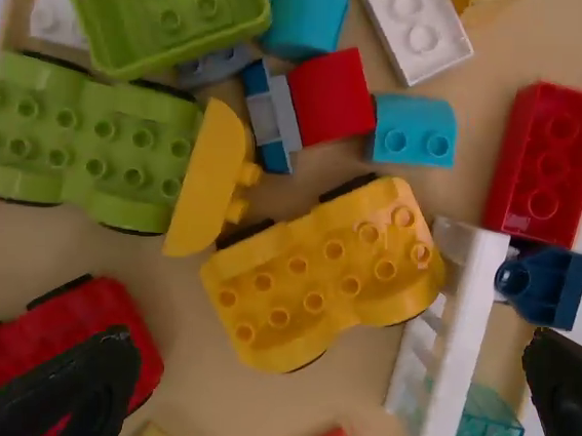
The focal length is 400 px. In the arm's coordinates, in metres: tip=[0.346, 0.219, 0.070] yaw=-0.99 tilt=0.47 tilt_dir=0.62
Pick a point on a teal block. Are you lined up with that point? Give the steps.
Teal block: at (416, 127)
Where the gripper would land: (333, 288)
Gap right in the picture: about 0.034 m
Gap up in the picture: about 0.065 m
Picture right, in the arm's axes = (cos(yaw), sin(yaw)) = (cos(-0.99), sin(-0.99)) = (0.549, -0.836)
Picture up, in the arm's axes = (-sin(yaw), cos(yaw)) = (0.836, 0.549)
Move = gap right * picture right + gap up * picture up = 0.034 * (0.549, -0.836) + 0.065 * (0.836, 0.549) = (0.073, 0.007) m
Goal = tip + move = (0.346, 0.219) + (0.073, 0.007) = (0.419, 0.226) m
Distance to move = sqrt(0.073^2 + 0.007^2) = 0.073 m
Lined up (within 0.02 m)? 0.073 >= 0.02, so no
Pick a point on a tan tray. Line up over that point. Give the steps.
Tan tray: at (564, 35)
Where the gripper would land: (333, 288)
Gap right in the picture: about 0.109 m
Gap up in the picture: about 0.113 m
Picture right, in the arm's axes = (cos(yaw), sin(yaw)) = (cos(-0.99), sin(-0.99)) = (0.549, -0.836)
Picture up, in the arm's axes = (-sin(yaw), cos(yaw)) = (0.836, 0.549)
Move = gap right * picture right + gap up * picture up = 0.109 * (0.549, -0.836) + 0.113 * (0.836, 0.549) = (0.154, -0.029) m
Goal = tip + move = (0.346, 0.219) + (0.154, -0.029) = (0.500, 0.190) m
Distance to move = sqrt(0.154^2 + (-0.029)^2) = 0.157 m
Lined up to begin with (within 0.02 m)? 0.157 >= 0.02, so no
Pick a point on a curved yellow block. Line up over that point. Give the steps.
Curved yellow block: at (222, 168)
Where the gripper would land: (333, 288)
Gap right in the picture: about -0.042 m
Gap up in the picture: about 0.049 m
Picture right, in the arm's axes = (cos(yaw), sin(yaw)) = (cos(-0.99), sin(-0.99)) = (0.549, -0.836)
Picture up, in the arm's axes = (-sin(yaw), cos(yaw)) = (0.836, 0.549)
Move = gap right * picture right + gap up * picture up = -0.042 * (0.549, -0.836) + 0.049 * (0.836, 0.549) = (0.018, 0.062) m
Goal = tip + move = (0.346, 0.219) + (0.018, 0.062) = (0.364, 0.281) m
Distance to move = sqrt(0.018^2 + 0.062^2) = 0.065 m
Lined up to begin with (within 0.02 m)? 0.065 >= 0.02, so no
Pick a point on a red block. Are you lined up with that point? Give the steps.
Red block: at (557, 123)
Where the gripper would land: (333, 288)
Gap right in the picture: about 0.095 m
Gap up in the picture: about 0.068 m
Picture right, in the arm's axes = (cos(yaw), sin(yaw)) = (cos(-0.99), sin(-0.99)) = (0.549, -0.836)
Picture up, in the arm's axes = (-sin(yaw), cos(yaw)) = (0.836, 0.549)
Move = gap right * picture right + gap up * picture up = 0.095 * (0.549, -0.836) + 0.068 * (0.836, 0.549) = (0.109, -0.042) m
Goal = tip + move = (0.346, 0.219) + (0.109, -0.042) = (0.455, 0.177) m
Distance to move = sqrt(0.109^2 + (-0.042)^2) = 0.117 m
Lined up (within 0.02 m)? 0.117 >= 0.02, so no
